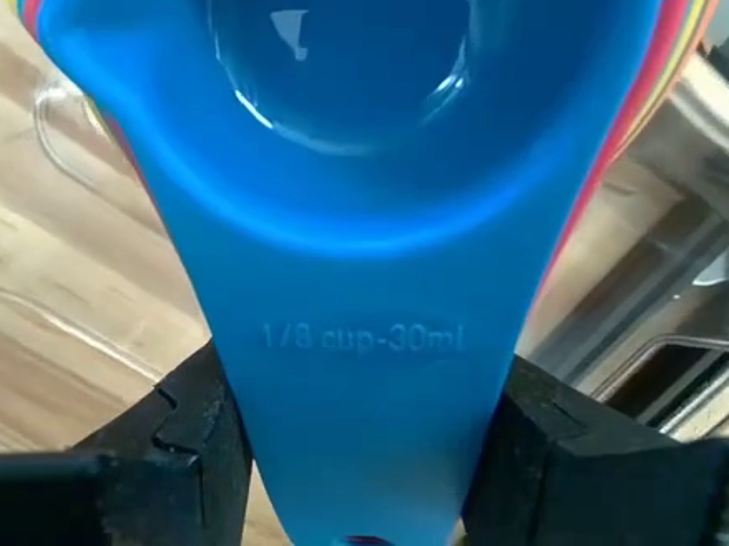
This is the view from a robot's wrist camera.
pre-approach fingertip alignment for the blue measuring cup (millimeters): left by 10 / up by 50
